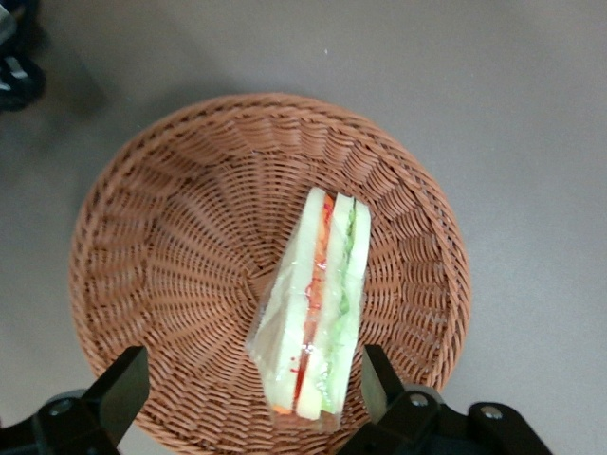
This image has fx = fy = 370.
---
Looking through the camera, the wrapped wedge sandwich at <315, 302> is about 224 millimetres away.
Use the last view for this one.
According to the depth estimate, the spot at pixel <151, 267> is 305 millimetres from the camera.
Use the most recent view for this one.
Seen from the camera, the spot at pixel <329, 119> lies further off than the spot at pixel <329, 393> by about 33 millimetres.
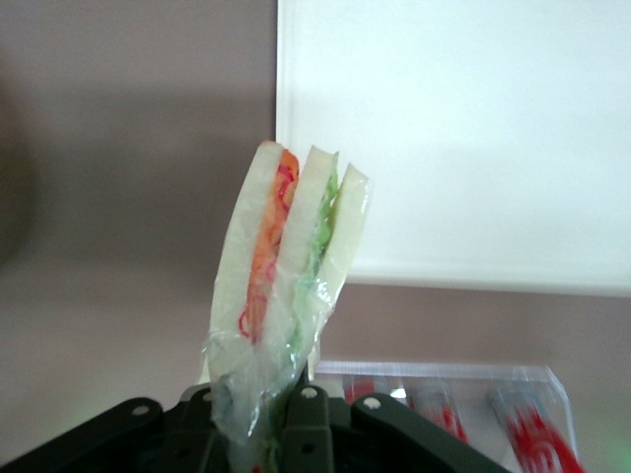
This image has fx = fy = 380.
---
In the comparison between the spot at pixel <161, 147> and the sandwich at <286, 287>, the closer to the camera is the sandwich at <286, 287>.
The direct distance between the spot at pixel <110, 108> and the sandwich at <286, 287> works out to 263 millimetres.
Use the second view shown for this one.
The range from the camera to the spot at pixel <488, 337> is 406 millimetres.
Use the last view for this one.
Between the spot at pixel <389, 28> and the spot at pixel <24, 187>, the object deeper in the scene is the spot at pixel <24, 187>.
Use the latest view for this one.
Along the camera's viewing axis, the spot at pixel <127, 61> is 286 millimetres out.
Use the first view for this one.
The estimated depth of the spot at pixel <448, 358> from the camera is 265 millimetres.
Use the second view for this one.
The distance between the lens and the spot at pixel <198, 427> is 100 millimetres.
